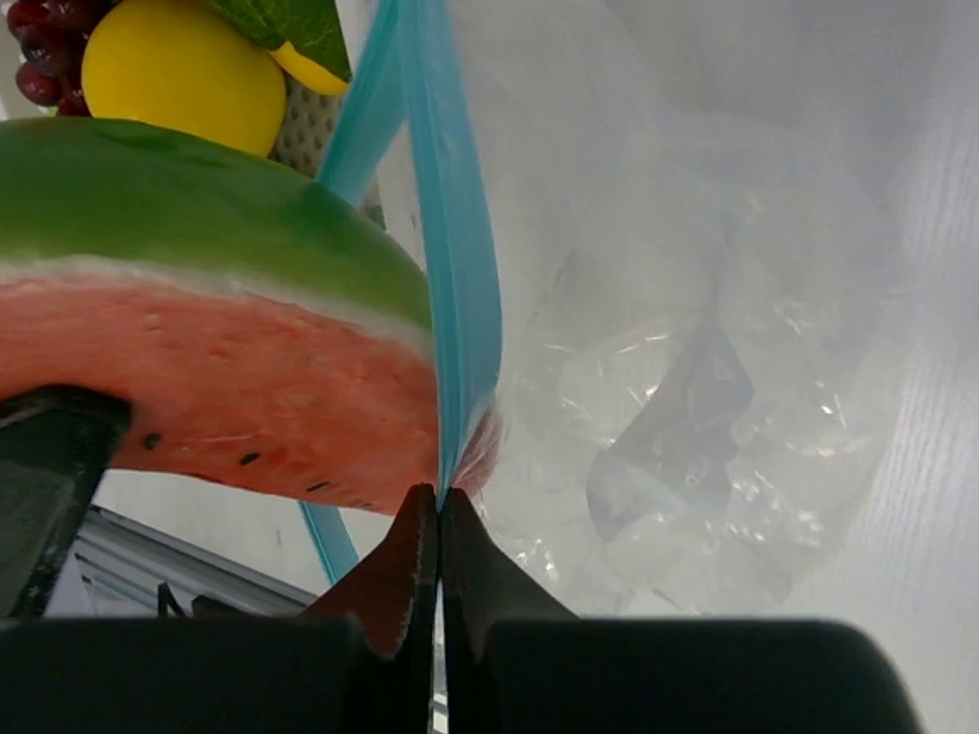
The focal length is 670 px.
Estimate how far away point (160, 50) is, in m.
0.254
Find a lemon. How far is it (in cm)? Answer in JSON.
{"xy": [166, 63], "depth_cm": 25.5}
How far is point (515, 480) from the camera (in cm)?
34.8
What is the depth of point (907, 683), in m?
0.285
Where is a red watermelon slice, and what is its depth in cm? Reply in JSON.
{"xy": [160, 270], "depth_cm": 9.1}
